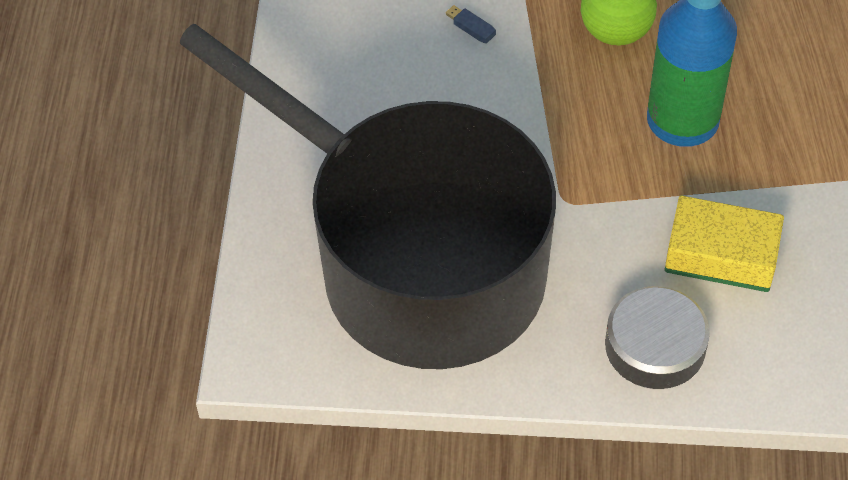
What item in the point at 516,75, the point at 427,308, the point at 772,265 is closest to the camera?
the point at 427,308

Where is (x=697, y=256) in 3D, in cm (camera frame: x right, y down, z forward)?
(23.3, 1.4, 154.9)

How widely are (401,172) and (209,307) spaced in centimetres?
76.7

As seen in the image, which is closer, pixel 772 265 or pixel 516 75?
pixel 772 265

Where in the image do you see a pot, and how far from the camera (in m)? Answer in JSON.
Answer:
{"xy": [420, 221], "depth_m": 1.611}

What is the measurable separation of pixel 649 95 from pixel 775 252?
0.201 metres

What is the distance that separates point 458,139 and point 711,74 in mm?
226

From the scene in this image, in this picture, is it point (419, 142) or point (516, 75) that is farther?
point (516, 75)

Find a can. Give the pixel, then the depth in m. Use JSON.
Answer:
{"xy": [657, 337], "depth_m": 1.504}

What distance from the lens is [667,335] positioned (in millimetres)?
1505

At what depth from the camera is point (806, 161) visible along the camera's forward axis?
1645 mm

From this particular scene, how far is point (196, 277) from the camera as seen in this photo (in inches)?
92.44

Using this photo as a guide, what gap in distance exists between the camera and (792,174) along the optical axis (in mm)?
1638

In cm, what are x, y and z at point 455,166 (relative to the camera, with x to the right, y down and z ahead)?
(2.8, -6.5, 161.1)

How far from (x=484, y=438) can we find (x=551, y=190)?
30.36 inches

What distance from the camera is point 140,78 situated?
2.534m

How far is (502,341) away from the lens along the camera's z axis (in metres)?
1.527

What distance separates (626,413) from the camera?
150.5cm

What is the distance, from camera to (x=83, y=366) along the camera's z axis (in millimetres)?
2276
